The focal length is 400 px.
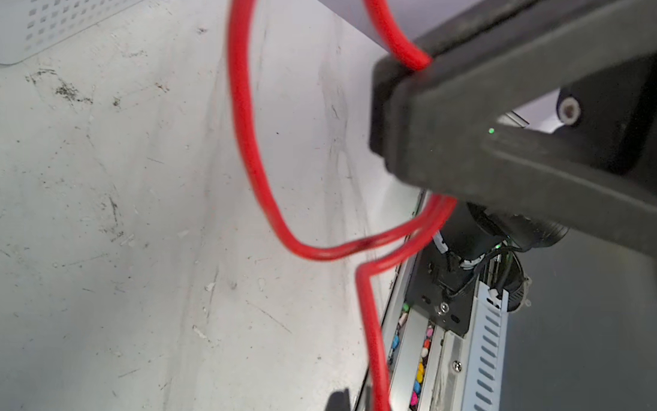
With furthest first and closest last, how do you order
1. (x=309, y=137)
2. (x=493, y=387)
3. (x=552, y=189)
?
(x=309, y=137), (x=493, y=387), (x=552, y=189)

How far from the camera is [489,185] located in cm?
6.7

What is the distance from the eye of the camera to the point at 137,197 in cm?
33.6

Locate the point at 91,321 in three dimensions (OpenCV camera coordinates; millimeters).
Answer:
(-155, 71, 285)

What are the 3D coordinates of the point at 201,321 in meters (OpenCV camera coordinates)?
(-0.092, 0.079, 0.312)

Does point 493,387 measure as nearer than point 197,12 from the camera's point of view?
Yes

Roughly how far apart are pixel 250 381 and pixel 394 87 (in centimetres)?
28.5

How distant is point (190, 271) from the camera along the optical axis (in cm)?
32.6

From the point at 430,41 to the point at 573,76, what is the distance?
0.023 metres

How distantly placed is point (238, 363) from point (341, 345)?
0.085 meters

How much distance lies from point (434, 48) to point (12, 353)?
30.4cm

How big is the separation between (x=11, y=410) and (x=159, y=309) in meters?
0.090

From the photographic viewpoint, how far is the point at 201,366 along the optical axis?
0.297 m

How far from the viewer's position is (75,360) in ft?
0.891

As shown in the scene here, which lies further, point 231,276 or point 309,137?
point 309,137

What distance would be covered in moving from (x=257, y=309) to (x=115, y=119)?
0.197 metres

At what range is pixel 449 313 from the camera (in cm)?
39.8

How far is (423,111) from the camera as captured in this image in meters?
0.060

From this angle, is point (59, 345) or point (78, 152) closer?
point (59, 345)

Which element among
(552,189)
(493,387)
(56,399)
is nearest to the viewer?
(552,189)

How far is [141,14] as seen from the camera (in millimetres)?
432

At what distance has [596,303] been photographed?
504 mm

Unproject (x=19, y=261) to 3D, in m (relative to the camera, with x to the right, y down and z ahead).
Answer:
(-0.202, 0.033, 0.286)
